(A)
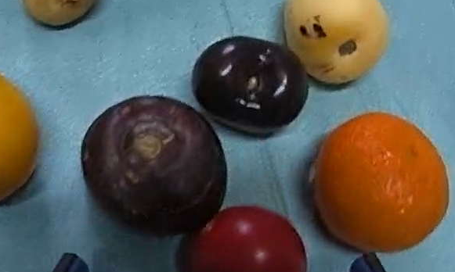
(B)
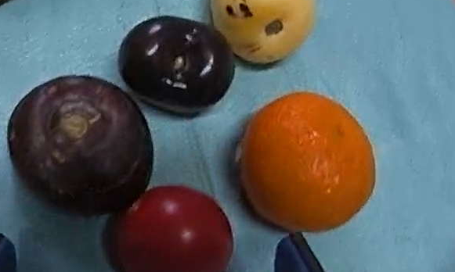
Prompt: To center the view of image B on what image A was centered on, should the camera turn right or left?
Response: left

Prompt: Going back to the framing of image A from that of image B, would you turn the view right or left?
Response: left

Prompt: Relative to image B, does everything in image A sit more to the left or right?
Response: right

